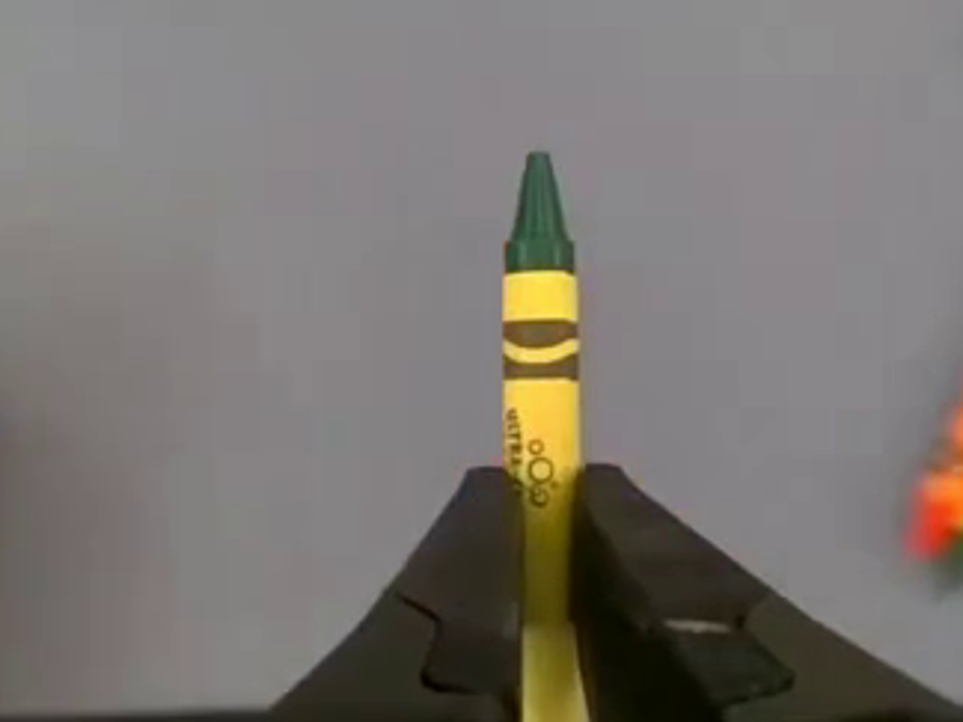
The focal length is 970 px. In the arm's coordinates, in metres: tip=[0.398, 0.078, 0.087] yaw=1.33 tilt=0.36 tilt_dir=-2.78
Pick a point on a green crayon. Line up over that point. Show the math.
Green crayon: pixel (536, 435)
Spot straight below the gripper: (598, 433)
Offset right in the picture ≈ -0.001 m
Offset up in the picture ≈ 0.012 m
Picture right, in the arm's axes = (cos(yaw), sin(yaw)) = (cos(1.33), sin(1.33)) = (0.238, 0.971)
Picture up, in the arm's axes = (-sin(yaw), cos(yaw)) = (-0.971, 0.238)
Move = offset right × picture right + offset up × picture up = -0.001 × (0.238, 0.971) + 0.012 × (-0.971, 0.238) = (-0.012, 0.002) m
Target = tip + move = (0.398, 0.078) + (-0.012, 0.002) = (0.386, 0.080) m
Length of the move = √((-0.012)² + 0.002²) = 0.012 m
Already lined up (within 0.02 m)? 0.012 < 0.02, so yes
